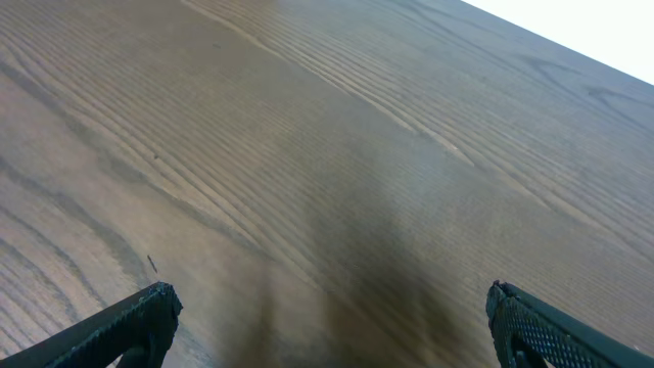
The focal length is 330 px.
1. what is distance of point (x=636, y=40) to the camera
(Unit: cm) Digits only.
45.1
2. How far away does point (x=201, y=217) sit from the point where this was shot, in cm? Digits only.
22.6
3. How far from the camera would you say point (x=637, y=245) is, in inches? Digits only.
11.0
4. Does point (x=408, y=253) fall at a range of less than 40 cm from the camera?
yes
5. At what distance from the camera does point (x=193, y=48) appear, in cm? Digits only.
33.6
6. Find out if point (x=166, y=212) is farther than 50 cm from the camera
no
